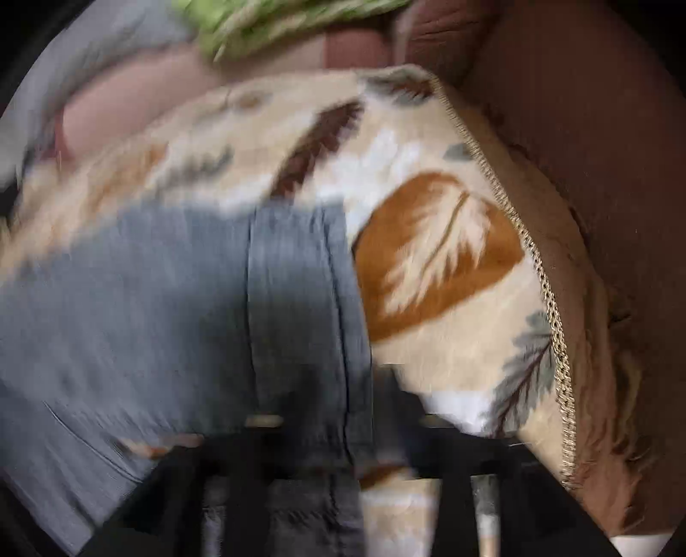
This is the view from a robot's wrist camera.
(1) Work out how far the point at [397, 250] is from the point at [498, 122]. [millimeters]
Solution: 297 mm
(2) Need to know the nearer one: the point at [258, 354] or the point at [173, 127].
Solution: the point at [258, 354]
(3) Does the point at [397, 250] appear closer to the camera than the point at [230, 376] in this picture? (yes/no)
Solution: no
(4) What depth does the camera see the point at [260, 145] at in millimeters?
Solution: 253 mm
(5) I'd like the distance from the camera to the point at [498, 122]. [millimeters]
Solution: 270 mm
